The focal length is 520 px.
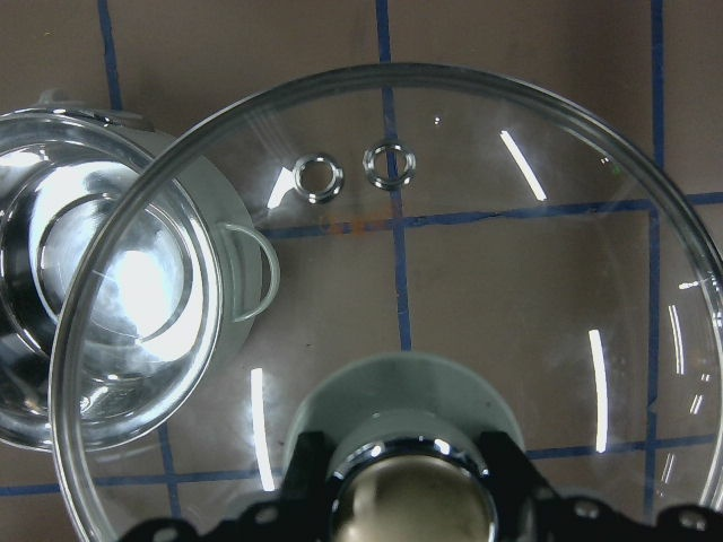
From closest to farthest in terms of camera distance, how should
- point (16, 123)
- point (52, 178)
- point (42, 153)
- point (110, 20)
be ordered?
1. point (16, 123)
2. point (42, 153)
3. point (52, 178)
4. point (110, 20)

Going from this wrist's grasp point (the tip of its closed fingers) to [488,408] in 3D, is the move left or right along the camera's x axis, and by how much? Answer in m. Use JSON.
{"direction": "right", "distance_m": 0.023}

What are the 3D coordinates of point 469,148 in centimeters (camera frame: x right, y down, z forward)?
(8.9, -10.5, 46.0)

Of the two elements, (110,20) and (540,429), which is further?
(540,429)

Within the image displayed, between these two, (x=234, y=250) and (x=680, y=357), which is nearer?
(x=234, y=250)

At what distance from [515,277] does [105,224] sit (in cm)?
38.2

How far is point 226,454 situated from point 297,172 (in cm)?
26.3

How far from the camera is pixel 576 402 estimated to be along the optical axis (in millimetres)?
503

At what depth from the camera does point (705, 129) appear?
0.460 meters

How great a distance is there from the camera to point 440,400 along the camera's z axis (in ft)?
0.472

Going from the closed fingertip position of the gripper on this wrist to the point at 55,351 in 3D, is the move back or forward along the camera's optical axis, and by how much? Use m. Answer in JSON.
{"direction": "forward", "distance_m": 0.020}

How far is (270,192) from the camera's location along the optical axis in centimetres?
43.3

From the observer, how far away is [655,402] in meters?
0.502

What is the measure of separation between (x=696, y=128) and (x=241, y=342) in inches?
17.23

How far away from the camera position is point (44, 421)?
393 millimetres

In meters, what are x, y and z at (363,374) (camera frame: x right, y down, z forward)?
(-0.001, 0.030, 0.149)

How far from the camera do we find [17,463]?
52.2 cm

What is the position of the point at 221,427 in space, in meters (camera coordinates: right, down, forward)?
(-0.134, 0.147, 0.478)

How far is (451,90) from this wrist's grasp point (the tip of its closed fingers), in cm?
12.3

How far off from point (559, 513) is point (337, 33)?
0.433 metres

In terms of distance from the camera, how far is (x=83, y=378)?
0.184 metres

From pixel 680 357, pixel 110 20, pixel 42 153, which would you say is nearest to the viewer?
pixel 42 153

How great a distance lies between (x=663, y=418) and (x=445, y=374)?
1.496 feet

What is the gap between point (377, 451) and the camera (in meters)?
0.124

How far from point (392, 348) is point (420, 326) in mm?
34

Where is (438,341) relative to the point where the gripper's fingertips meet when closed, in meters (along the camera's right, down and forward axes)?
(0.056, 0.010, 0.335)
